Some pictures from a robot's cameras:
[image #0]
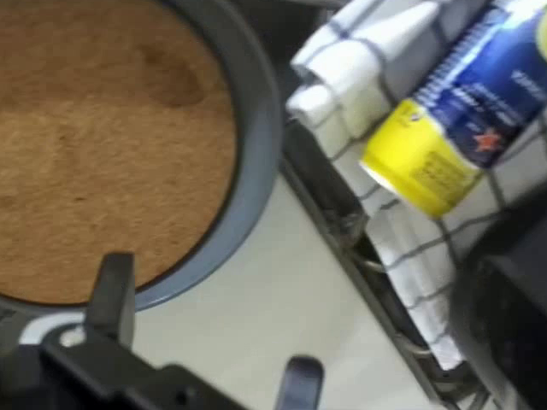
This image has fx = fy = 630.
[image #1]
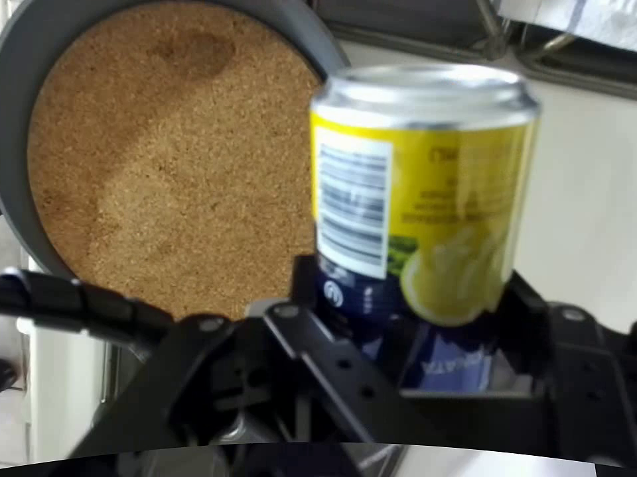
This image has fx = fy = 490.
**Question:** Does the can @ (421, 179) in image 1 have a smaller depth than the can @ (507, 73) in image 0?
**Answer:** Yes.

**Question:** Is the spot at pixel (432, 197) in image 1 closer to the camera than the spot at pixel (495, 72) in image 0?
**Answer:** Yes.

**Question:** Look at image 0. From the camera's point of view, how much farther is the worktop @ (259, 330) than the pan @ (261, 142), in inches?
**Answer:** About 4 in.

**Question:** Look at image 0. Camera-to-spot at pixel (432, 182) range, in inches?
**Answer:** About 13 in.

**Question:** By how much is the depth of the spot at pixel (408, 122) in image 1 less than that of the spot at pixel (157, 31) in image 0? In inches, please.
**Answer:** 9 in.

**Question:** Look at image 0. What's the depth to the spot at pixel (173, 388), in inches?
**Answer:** About 4 in.

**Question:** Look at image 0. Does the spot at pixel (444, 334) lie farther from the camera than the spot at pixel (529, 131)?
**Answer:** Yes.

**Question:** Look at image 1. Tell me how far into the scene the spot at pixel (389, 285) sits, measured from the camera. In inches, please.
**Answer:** About 5 in.

